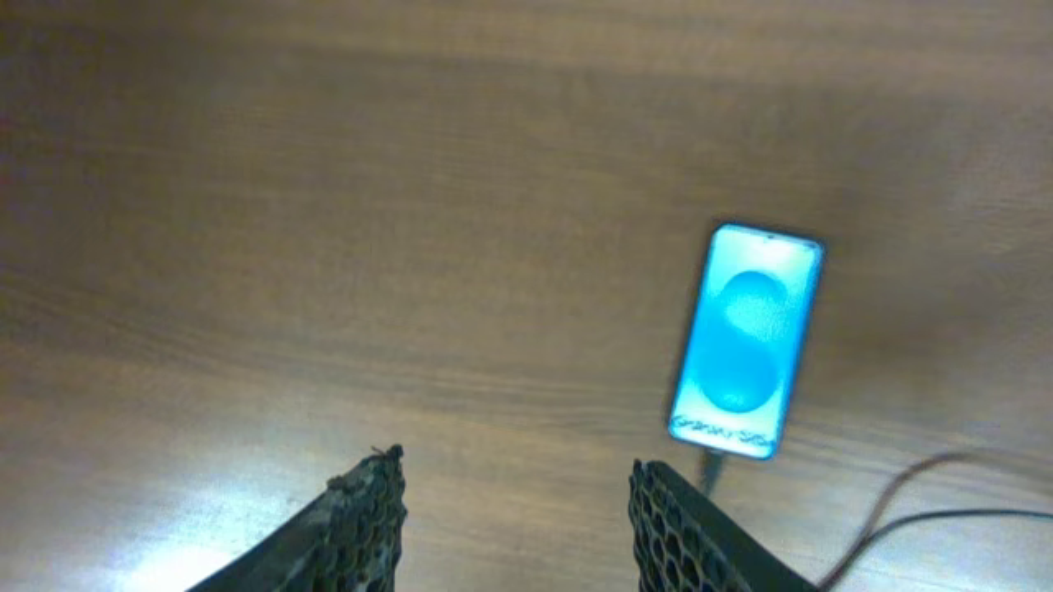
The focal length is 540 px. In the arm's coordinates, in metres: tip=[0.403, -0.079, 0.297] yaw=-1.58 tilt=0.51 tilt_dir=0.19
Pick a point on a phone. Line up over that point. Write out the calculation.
Phone: at (762, 262)
Spot straight below the gripper: (569, 361)
Offset right in the image ≈ 0.135 m
Offset up in the image ≈ 0.073 m
Image right, in the arm's axes = (cos(yaw), sin(yaw)) = (cos(-1.58), sin(-1.58)) = (-0.009, -1.000)
Image up, in the arm's axes = (-sin(yaw), cos(yaw)) = (1.000, -0.009)
Move = offset right × image right + offset up × image up = 0.135 × (-0.009, -1.000) + 0.073 × (1.000, -0.009) = (0.072, -0.136) m
Goal = tip + move = (0.403, -0.079) + (0.072, -0.136) = (0.475, -0.215) m
Length of the move = √(0.072² + (-0.136)²) = 0.154 m
Lined up before the move (within 0.02 m)? 0.154 ≥ 0.02, so no
